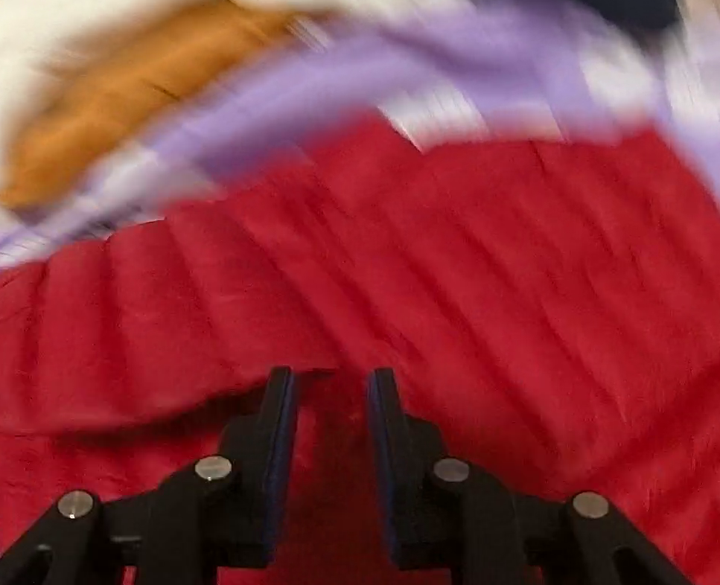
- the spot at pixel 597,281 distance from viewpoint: 20.4 cm
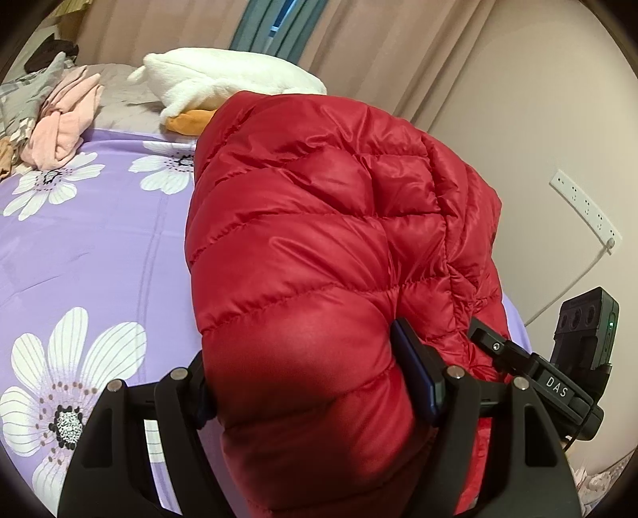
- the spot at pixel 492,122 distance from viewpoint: 87.5 cm
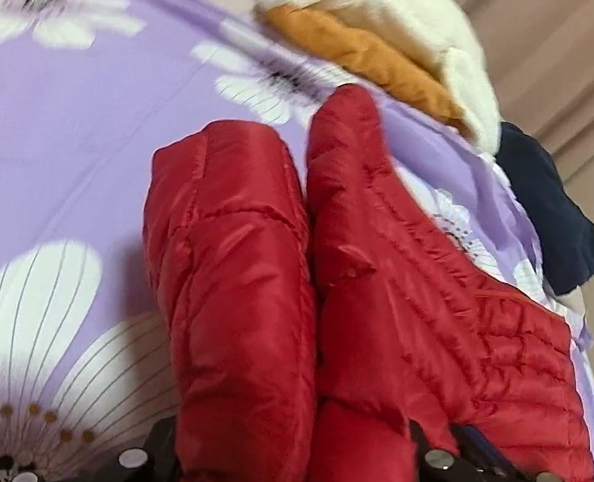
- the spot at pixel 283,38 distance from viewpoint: 44.5 cm
